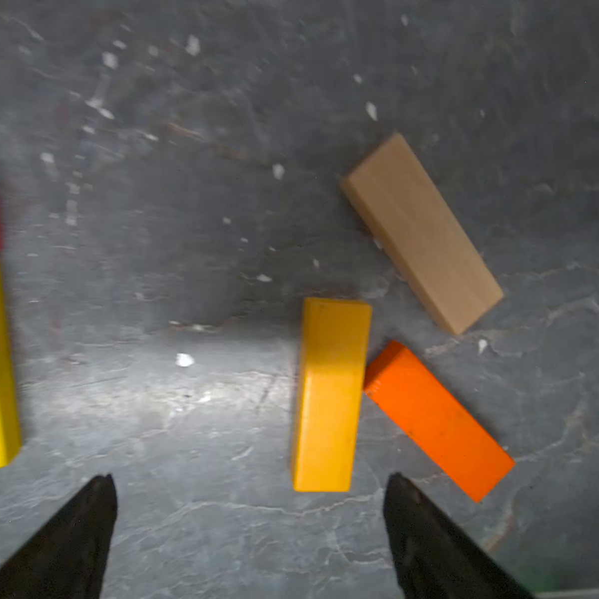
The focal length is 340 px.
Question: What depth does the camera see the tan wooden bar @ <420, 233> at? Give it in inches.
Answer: Somewhere near 6.1 inches.

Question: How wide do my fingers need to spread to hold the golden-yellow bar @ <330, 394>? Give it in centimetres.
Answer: roughly 3.2 centimetres

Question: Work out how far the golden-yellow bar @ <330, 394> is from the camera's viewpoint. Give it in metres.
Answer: The golden-yellow bar @ <330, 394> sits about 0.164 metres away.

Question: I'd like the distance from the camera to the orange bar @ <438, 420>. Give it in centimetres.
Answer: That's 17.2 centimetres.

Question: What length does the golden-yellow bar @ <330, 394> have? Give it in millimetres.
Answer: Looks like 93 millimetres.

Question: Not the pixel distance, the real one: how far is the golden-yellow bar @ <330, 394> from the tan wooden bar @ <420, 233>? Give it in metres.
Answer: About 0.082 metres.

